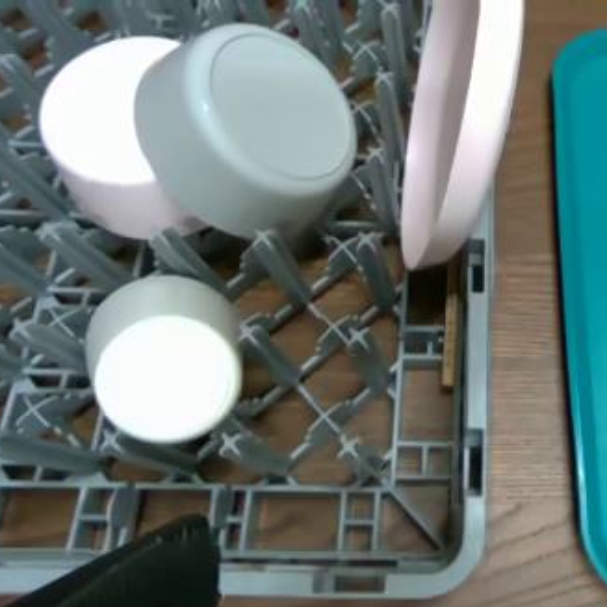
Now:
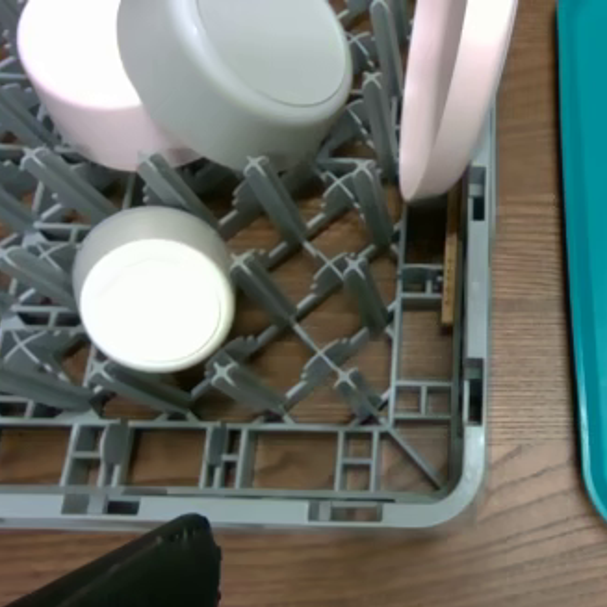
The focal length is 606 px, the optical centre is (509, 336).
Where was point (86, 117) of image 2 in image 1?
[102, 192]
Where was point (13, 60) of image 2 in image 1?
[33, 130]
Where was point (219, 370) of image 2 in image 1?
[227, 441]
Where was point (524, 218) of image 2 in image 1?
[522, 277]
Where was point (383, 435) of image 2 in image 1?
[384, 495]
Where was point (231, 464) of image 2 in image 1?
[235, 526]
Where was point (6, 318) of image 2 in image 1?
[18, 381]
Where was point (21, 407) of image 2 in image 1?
[30, 470]
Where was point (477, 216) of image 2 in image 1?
[477, 284]
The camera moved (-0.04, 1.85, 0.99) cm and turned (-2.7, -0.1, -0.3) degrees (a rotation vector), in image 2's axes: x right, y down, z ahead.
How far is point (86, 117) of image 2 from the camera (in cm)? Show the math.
Same point in image 1: (102, 192)
Lens distortion: too large to triangulate
Estimated depth ≈ 30.3 cm
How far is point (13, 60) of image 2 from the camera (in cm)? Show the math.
Same point in image 1: (33, 130)
Lens distortion: too large to triangulate
Estimated depth ≈ 37.6 cm
